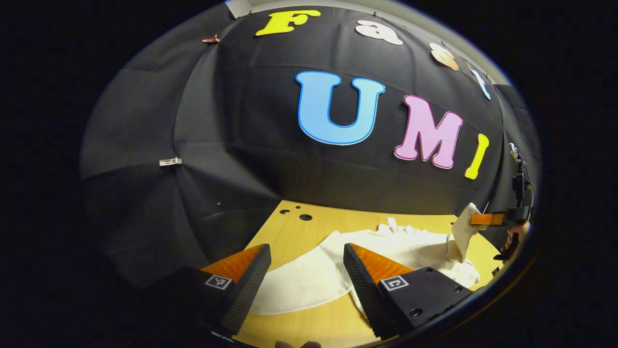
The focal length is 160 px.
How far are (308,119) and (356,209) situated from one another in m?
0.496

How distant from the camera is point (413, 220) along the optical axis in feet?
2.007

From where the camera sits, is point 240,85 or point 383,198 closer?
point 240,85

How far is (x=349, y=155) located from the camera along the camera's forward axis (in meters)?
0.579

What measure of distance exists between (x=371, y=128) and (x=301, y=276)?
58.1cm

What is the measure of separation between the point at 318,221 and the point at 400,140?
496 millimetres

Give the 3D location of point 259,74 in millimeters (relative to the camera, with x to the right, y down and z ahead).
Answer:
(-196, -454, 453)

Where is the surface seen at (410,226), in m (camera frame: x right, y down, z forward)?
(0.435, 0.241, 0.531)

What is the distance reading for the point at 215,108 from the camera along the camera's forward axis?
492 millimetres

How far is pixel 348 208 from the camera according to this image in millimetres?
698

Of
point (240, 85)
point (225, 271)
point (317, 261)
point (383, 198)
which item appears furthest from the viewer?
point (383, 198)

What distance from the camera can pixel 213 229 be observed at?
0.548m

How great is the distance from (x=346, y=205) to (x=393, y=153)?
337mm

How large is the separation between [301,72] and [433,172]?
0.737 m

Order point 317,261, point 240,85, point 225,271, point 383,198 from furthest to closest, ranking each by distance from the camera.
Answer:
point 383,198 → point 240,85 → point 317,261 → point 225,271

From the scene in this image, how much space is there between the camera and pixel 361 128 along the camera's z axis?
52.0 cm

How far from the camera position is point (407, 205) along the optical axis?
0.643 m

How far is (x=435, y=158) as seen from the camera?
52.4cm

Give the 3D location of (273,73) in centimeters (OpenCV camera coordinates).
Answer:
(-13.8, -45.0, 45.1)

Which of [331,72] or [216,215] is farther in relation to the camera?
[216,215]

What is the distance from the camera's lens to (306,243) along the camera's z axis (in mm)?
440

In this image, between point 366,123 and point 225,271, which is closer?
point 225,271

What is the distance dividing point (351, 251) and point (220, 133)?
0.651 m
